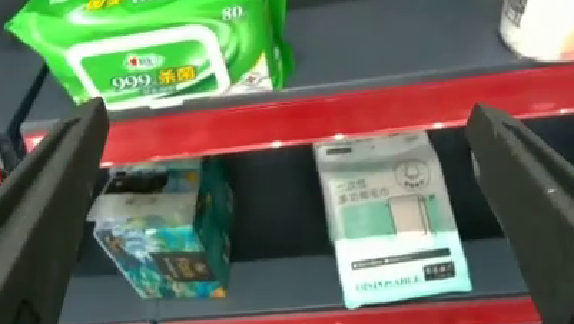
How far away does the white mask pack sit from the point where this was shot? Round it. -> Somewhere near 68 cm.
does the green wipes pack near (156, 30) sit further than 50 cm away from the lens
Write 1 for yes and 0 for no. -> 0
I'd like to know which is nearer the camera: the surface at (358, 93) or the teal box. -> The surface at (358, 93) is nearer the lens.
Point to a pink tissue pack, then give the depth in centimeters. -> No pink tissue pack in view, so I can't say.
